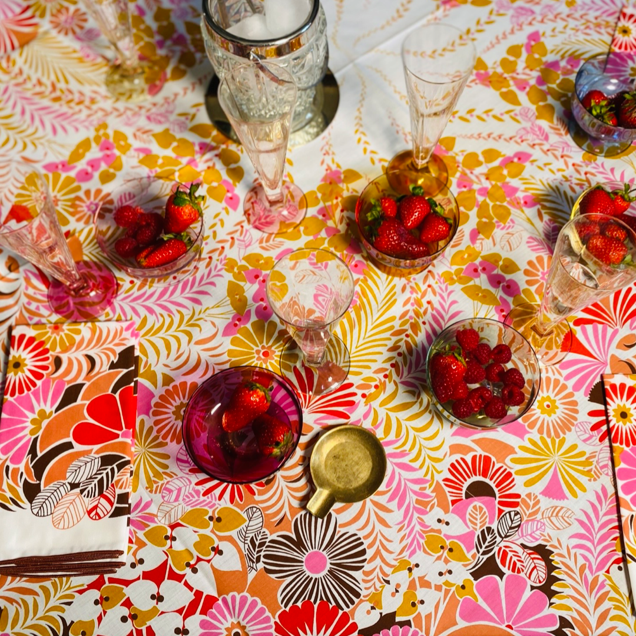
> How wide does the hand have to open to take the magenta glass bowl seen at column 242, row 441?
4.1 inches
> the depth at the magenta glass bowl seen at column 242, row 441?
30.8 inches
